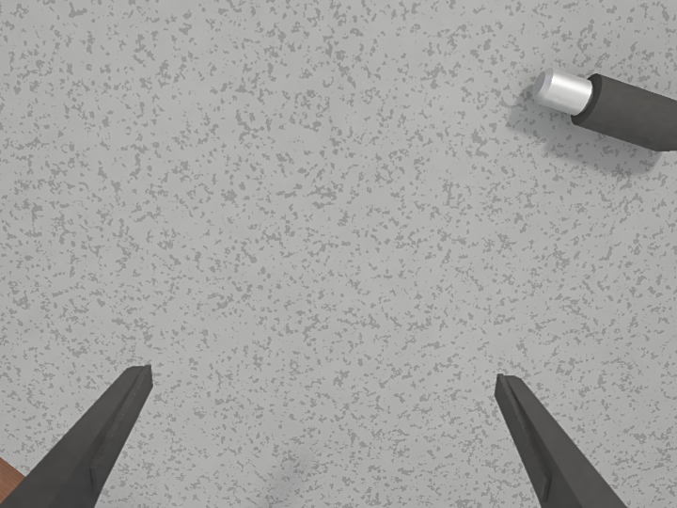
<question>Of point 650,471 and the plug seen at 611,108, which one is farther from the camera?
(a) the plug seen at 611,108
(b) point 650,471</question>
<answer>b</answer>
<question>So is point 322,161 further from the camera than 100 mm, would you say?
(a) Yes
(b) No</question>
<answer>a</answer>
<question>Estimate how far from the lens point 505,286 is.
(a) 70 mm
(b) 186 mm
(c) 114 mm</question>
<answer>b</answer>
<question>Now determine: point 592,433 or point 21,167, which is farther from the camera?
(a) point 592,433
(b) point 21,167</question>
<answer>a</answer>
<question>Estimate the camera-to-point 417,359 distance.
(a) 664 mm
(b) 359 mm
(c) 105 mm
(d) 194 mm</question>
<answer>d</answer>
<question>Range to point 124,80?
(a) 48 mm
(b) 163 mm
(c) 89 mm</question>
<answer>b</answer>
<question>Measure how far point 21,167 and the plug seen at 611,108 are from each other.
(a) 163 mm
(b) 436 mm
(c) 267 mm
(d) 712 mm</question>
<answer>a</answer>
